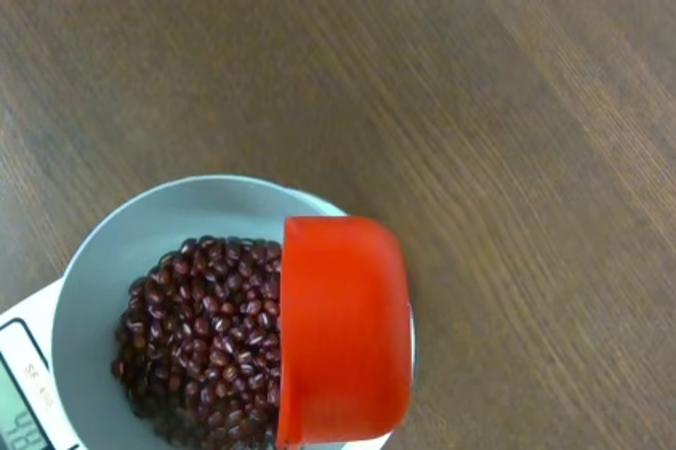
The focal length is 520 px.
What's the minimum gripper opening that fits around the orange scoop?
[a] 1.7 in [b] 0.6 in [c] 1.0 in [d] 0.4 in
[c]
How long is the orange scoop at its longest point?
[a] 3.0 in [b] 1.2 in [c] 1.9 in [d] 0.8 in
[c]
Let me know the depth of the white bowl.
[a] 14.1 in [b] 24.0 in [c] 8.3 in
[c]
